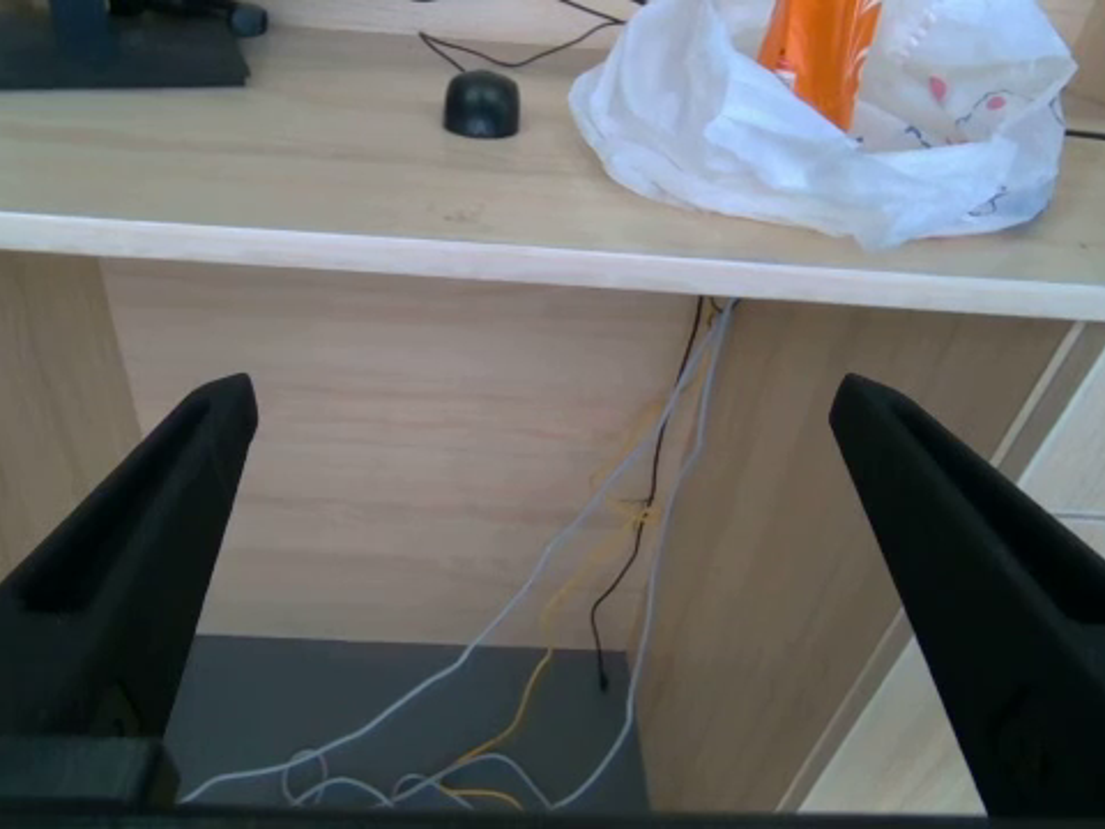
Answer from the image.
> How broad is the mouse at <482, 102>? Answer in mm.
About 49mm
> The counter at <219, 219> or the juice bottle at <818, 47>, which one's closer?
The counter
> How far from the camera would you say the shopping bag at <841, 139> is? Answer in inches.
About 12.5in
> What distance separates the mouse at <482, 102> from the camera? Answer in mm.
About 487mm
